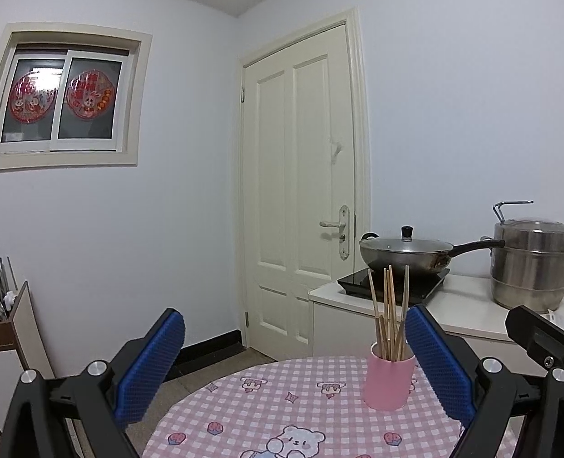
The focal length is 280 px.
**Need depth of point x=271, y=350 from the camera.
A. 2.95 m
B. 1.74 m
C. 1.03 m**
B.

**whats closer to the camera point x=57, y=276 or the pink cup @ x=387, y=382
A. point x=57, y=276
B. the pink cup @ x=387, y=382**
B.

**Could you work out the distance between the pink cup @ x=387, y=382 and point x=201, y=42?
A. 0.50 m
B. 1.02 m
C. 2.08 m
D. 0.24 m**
C.

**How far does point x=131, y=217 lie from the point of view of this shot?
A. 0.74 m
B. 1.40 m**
B.

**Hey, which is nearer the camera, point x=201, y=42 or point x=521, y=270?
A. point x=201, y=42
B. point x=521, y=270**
B.

